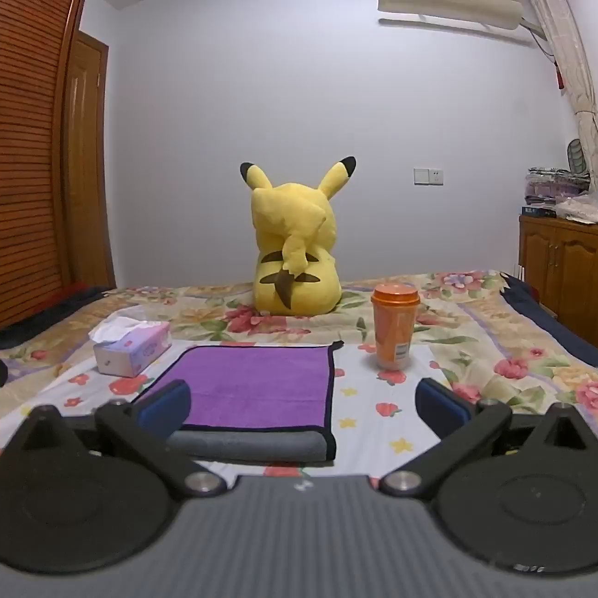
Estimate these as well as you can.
**Suppose a person claims the orange cup is closer to the lens than the yellow plush toy. Is that person right or wrong?**
right

**If the camera's view of one object were obstructed by the other after lining them up, which would be doing the obstructing, the orange cup or the yellow plush toy?**
the orange cup

**If this photo were flipped vertically, top to bottom, would the yellow plush toy be on the left or right side of the orange cup?**
left

**If you cropped inward from the left edge of this photo, which would be cut off first, the yellow plush toy or the orange cup?**
the yellow plush toy

